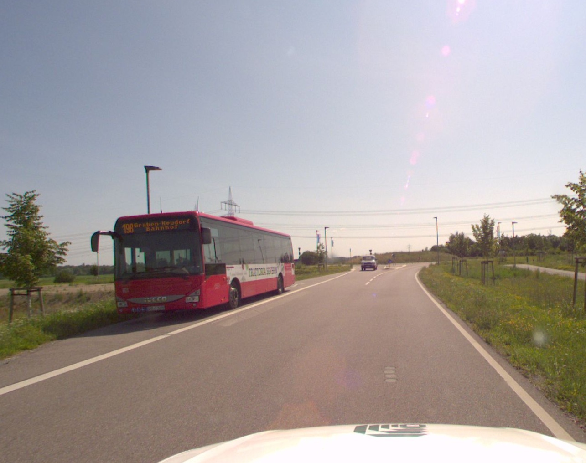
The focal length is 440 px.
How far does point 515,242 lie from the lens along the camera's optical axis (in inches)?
1740

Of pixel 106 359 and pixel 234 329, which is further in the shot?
pixel 234 329

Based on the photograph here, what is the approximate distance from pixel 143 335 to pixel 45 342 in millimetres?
2129

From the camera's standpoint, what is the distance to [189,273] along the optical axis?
12793mm

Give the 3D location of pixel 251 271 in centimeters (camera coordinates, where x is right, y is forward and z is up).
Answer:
(-137, 1694, -149)

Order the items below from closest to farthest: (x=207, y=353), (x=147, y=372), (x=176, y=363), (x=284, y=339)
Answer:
(x=147, y=372) < (x=176, y=363) < (x=207, y=353) < (x=284, y=339)

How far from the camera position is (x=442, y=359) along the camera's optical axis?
606cm

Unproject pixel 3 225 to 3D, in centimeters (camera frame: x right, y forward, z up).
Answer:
(-801, 1472, 10)

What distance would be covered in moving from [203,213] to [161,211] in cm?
122

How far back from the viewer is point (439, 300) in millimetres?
14626

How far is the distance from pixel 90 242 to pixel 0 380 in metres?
6.56

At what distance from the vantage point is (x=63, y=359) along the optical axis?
7916 mm

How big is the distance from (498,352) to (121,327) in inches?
375

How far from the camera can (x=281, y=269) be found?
69.3 ft

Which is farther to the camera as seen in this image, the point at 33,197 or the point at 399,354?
the point at 33,197

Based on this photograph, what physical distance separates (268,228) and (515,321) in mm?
13415

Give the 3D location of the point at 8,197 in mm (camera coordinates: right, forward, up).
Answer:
(-7939, 14847, 909)

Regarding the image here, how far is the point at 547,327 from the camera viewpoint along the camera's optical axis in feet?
24.3

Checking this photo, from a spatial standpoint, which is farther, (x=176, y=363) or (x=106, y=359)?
(x=106, y=359)

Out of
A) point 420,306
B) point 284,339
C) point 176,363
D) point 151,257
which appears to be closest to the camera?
point 176,363

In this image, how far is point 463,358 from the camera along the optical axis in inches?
239

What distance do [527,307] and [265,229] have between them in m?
11.7

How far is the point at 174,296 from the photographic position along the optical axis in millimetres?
12745
